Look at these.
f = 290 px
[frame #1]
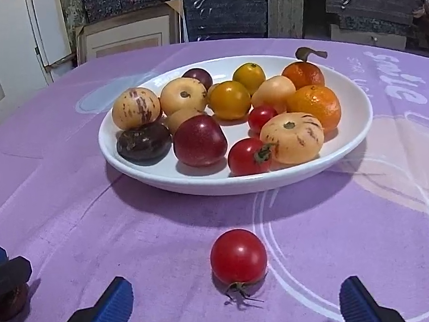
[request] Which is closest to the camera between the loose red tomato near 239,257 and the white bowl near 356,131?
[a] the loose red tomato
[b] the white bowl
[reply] [a]
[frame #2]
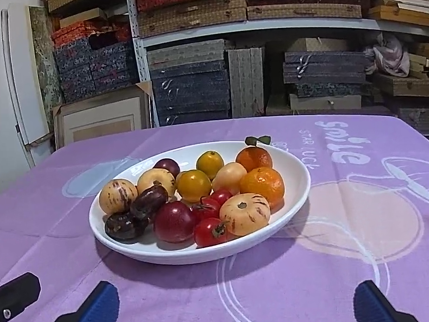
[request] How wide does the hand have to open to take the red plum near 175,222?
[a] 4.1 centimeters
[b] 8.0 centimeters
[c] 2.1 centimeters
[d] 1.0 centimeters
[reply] [a]
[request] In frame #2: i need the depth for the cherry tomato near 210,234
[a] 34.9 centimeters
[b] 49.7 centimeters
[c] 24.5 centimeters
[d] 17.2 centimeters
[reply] [c]
